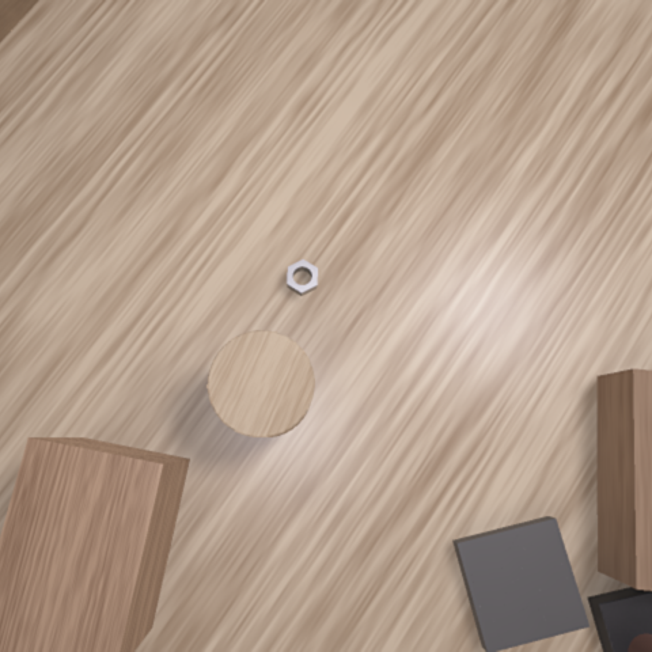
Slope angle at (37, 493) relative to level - 0 deg
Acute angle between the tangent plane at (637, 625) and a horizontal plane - 0 deg
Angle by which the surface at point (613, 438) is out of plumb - 0 deg
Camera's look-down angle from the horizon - 78 deg
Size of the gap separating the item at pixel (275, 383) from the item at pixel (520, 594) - 9.6 centimeters
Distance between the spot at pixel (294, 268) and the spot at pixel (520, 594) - 19.5 centimeters
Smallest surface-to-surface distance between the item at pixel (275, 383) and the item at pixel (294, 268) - 3.1 centimeters
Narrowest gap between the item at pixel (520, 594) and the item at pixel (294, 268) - 14.6 centimeters
